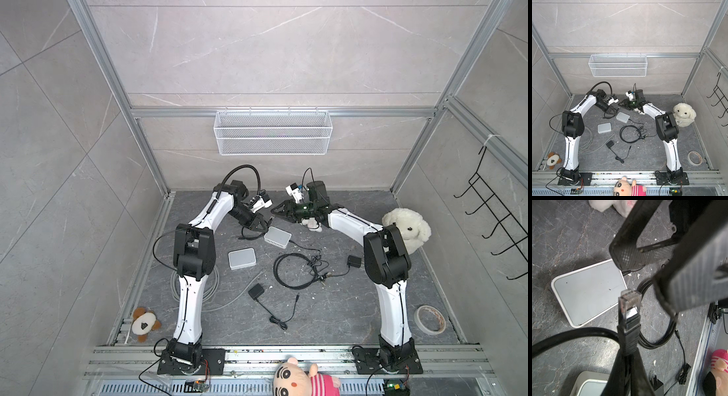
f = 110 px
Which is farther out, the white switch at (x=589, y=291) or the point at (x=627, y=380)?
The white switch at (x=589, y=291)
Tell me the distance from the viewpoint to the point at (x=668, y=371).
12.0 inches
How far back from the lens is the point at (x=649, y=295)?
10.4 inches
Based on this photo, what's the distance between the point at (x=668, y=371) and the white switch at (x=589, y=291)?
11.5 inches
